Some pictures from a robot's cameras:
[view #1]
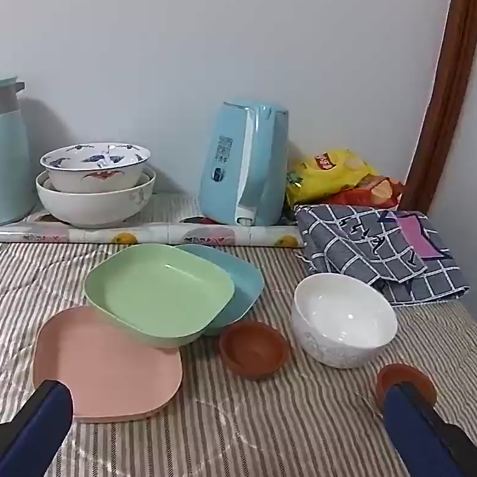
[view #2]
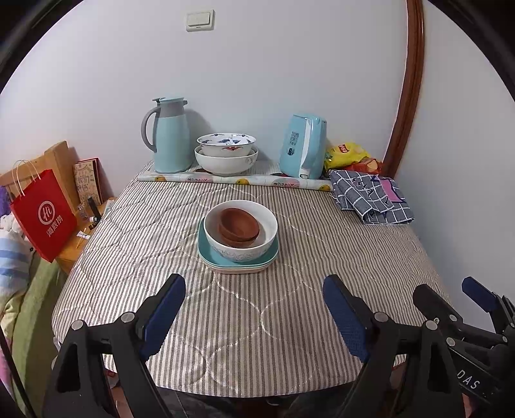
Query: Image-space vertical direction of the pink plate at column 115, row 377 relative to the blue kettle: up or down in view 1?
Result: Down
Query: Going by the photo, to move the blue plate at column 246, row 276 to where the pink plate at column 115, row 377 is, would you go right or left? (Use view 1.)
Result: Left
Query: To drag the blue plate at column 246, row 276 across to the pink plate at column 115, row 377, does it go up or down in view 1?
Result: Down
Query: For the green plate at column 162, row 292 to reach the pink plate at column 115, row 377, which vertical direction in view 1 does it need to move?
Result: Down
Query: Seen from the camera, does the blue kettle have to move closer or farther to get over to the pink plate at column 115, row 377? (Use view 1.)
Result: Closer
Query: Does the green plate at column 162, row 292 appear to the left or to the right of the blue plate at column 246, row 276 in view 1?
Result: Left
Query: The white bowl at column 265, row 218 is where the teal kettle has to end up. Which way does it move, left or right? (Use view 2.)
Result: Right
